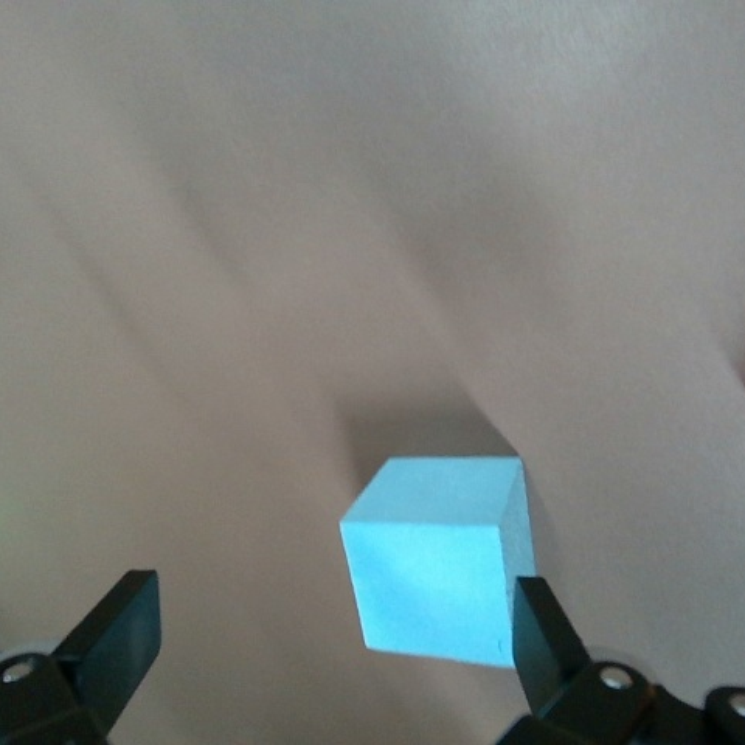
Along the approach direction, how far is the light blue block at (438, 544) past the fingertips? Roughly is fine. 5 centimetres
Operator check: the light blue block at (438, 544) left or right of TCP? Right
